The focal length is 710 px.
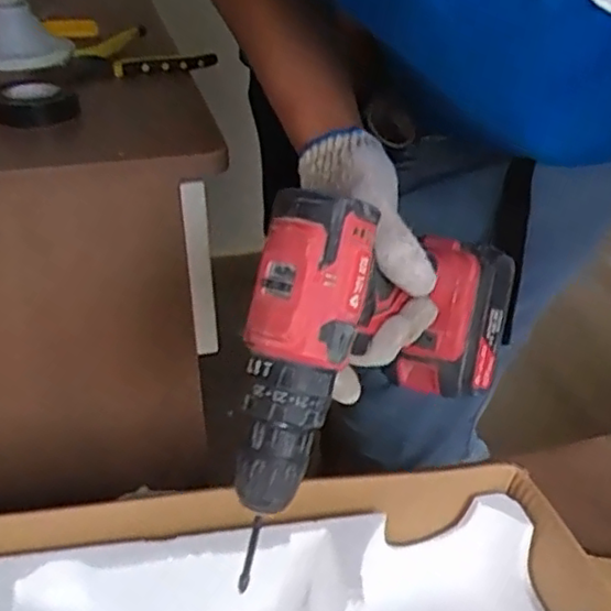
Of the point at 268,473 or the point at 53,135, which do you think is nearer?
the point at 268,473

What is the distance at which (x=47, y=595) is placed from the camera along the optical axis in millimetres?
444

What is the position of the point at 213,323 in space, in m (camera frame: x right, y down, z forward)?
(-0.077, 0.015, 0.598)

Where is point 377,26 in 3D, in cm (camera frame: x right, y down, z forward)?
(3.4, -13.0, 33.4)

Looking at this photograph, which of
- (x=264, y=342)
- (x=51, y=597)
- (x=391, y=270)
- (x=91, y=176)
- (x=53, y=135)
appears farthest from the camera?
(x=53, y=135)

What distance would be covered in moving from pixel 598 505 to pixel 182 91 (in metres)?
0.64

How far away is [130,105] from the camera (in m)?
0.63

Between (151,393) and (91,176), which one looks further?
(151,393)

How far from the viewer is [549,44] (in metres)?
0.30

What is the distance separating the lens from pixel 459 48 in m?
0.33

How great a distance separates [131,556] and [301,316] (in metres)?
0.22

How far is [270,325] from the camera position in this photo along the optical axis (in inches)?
13.71

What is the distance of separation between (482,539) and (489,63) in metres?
0.36

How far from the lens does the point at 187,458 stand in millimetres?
669

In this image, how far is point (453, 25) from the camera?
0.31 m

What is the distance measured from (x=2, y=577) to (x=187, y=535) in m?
0.11

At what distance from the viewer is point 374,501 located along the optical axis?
0.52 m

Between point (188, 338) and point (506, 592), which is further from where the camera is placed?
point (188, 338)

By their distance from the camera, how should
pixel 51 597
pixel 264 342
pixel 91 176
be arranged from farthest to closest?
pixel 91 176 → pixel 51 597 → pixel 264 342

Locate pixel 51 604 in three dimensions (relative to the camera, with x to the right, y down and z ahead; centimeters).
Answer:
(-16.0, 18.9, 44.6)

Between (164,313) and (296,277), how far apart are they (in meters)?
0.26

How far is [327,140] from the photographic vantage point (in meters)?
0.43

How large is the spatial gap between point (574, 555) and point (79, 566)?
1.146ft
